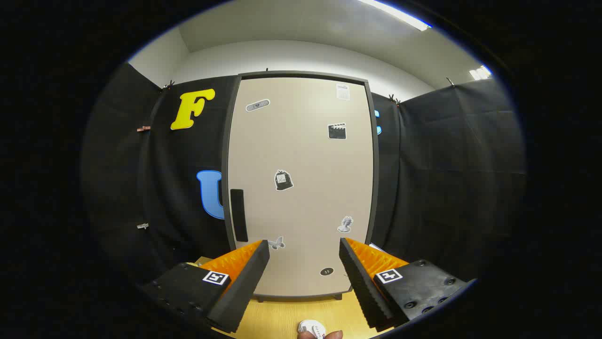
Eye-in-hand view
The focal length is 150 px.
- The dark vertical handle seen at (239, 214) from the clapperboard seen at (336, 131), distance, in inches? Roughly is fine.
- Roughly 13 in in a straight line.
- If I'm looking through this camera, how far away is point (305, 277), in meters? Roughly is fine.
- 0.36 m.
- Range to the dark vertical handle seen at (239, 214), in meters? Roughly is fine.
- About 0.33 m.
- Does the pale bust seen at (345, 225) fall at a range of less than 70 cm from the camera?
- Yes.
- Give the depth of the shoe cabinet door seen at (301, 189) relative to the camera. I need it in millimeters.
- 344 mm or so.
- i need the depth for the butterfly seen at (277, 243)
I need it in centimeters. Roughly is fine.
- That's 35 cm.
